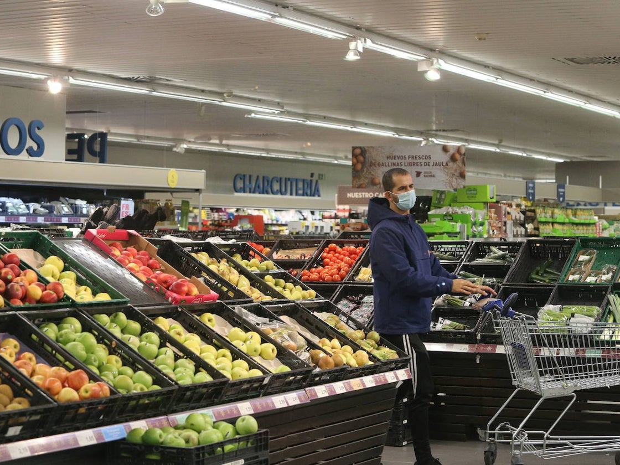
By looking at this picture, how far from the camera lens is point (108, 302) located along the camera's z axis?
12.7ft

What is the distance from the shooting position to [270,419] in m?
3.76

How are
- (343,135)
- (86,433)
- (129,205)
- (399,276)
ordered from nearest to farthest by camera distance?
(86,433)
(399,276)
(129,205)
(343,135)

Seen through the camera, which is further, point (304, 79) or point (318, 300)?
point (304, 79)

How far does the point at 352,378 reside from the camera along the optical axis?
4.38m

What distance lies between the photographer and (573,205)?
2350 centimetres

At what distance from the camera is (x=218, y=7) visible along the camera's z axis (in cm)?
787

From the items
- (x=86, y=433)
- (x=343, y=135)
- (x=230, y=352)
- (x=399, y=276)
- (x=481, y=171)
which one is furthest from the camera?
(x=481, y=171)

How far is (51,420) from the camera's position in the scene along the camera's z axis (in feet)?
9.42

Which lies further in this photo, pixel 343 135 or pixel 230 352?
pixel 343 135

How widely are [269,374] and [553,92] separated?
35.1 ft

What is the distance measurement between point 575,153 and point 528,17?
15359 mm

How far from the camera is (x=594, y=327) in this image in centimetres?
452

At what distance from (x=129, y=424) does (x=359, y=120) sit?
586 inches

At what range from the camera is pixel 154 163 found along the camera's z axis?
2366 cm

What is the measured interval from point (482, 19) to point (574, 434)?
5.23 m

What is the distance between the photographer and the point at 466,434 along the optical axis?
6125 millimetres

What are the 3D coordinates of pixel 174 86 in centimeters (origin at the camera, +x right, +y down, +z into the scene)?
(-222, -239, 1351)

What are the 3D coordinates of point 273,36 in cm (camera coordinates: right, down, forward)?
(-45, -240, 1009)

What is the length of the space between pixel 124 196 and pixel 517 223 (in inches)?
298

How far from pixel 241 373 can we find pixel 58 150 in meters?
10.7

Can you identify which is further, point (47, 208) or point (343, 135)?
point (343, 135)

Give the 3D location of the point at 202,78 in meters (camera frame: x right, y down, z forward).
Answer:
(-1.68, -2.41, 12.91)
